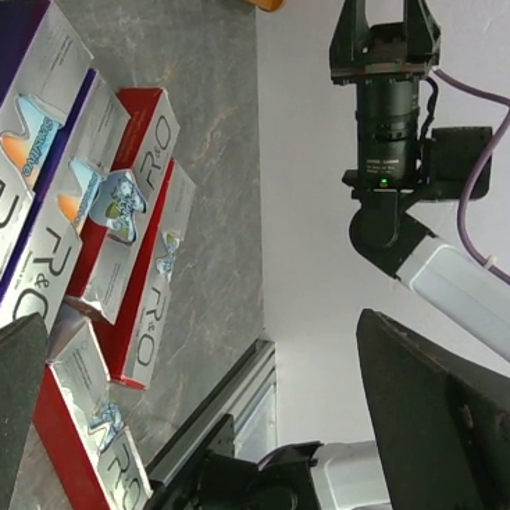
fingers to the box at [129, 341] forward along the gripper's axis	13.1 cm
the box at [129, 341] left/right from fingers	5.5 cm to the left
